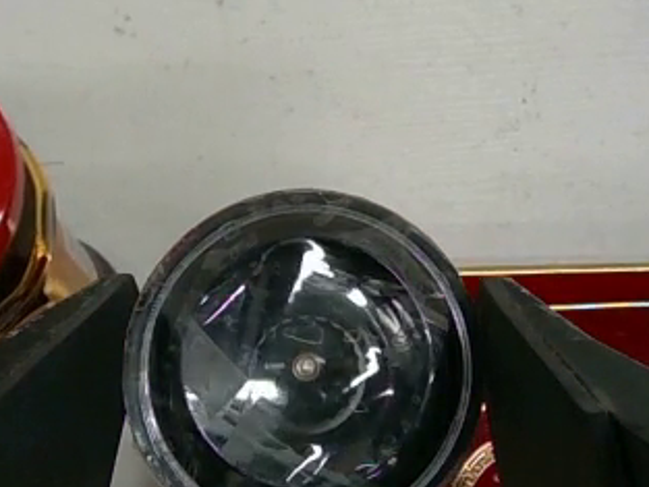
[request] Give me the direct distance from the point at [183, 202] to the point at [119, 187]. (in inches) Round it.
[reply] ~1 in.
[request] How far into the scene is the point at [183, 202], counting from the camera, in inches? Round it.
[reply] ~12 in.
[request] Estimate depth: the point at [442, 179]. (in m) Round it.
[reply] ~0.32 m.
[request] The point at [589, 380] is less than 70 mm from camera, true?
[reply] Nope.
